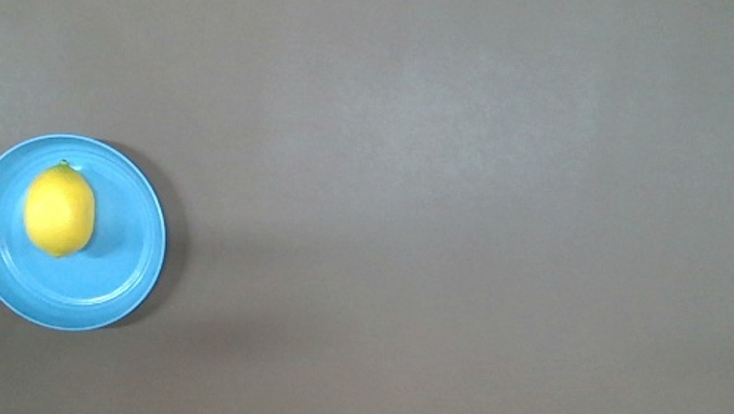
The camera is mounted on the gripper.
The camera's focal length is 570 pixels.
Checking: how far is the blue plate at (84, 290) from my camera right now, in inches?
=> 23.4 in
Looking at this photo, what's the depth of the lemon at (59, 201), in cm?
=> 52.7 cm
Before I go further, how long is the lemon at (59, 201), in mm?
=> 87 mm
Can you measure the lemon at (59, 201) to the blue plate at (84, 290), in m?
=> 0.109 m
